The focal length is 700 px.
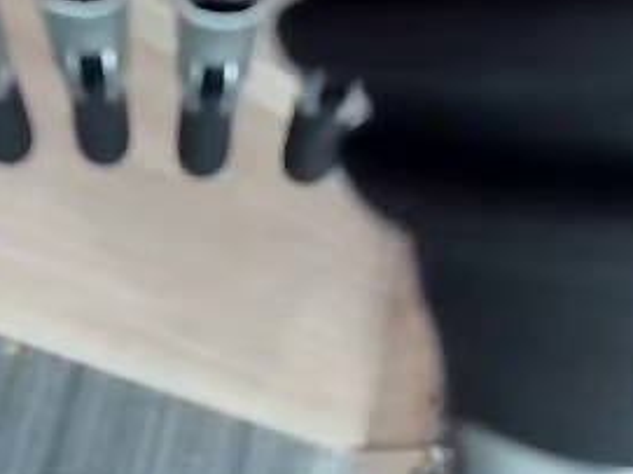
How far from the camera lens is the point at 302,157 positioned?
0.474 ft

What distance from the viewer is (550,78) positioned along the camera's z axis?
0.041 m

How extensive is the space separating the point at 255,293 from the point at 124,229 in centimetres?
14.2

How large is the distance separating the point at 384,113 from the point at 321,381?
0.658 m

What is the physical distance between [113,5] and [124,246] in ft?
1.611

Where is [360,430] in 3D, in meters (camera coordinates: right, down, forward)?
(0.044, 0.196, 0.720)

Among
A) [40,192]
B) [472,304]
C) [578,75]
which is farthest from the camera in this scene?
[40,192]

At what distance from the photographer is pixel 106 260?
58.6 centimetres

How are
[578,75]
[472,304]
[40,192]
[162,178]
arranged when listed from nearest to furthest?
[578,75] → [472,304] → [40,192] → [162,178]

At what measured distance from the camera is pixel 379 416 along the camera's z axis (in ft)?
2.329

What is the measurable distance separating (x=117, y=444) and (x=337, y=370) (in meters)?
0.229

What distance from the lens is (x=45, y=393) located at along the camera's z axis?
1.924 ft

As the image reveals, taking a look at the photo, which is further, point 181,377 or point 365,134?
point 181,377

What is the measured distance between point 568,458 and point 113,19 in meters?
0.108

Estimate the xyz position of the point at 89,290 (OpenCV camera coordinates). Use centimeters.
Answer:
(-19.0, 4.4, 57.1)

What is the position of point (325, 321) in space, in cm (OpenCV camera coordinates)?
(0.8, 8.4, 71.5)

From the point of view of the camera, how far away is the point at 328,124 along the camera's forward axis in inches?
5.15

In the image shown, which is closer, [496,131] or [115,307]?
[496,131]

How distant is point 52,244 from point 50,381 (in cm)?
12.8

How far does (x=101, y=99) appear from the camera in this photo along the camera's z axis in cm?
15.4

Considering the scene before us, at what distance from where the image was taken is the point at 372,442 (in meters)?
0.711

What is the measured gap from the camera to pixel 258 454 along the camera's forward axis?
0.702 metres

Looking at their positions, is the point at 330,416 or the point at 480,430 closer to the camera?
the point at 480,430
